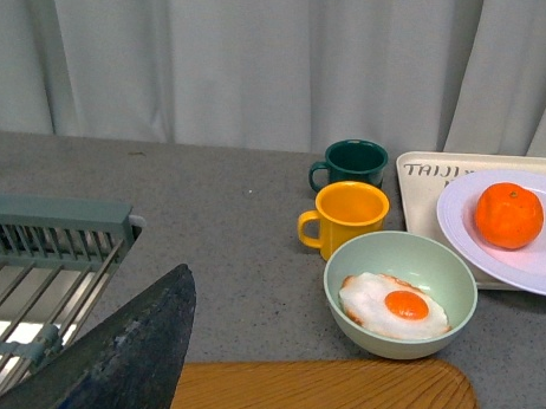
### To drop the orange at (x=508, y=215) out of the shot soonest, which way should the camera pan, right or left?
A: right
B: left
B

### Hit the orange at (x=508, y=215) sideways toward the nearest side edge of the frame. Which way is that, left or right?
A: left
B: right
B

